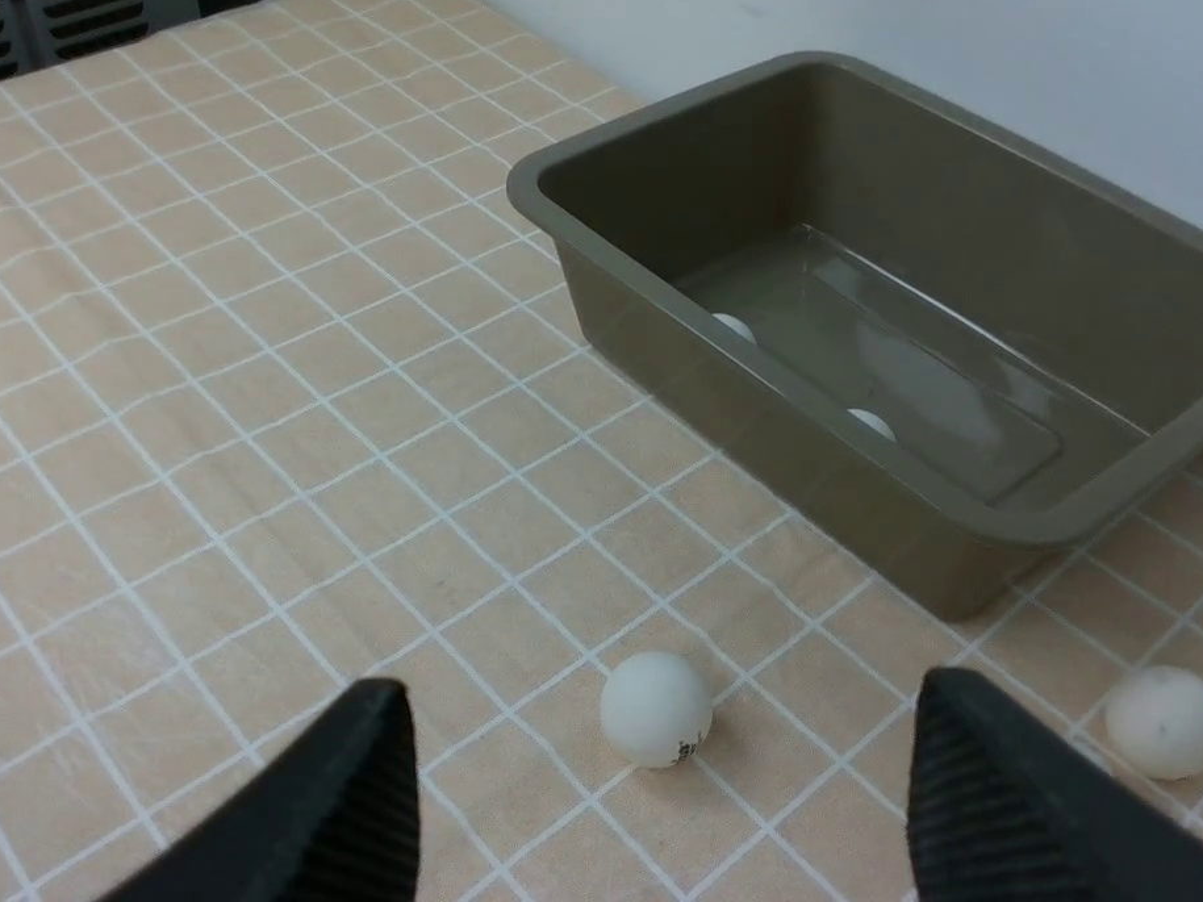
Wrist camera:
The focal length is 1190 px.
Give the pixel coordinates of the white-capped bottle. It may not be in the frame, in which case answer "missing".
missing
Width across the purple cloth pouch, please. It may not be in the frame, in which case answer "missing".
missing
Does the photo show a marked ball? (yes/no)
yes
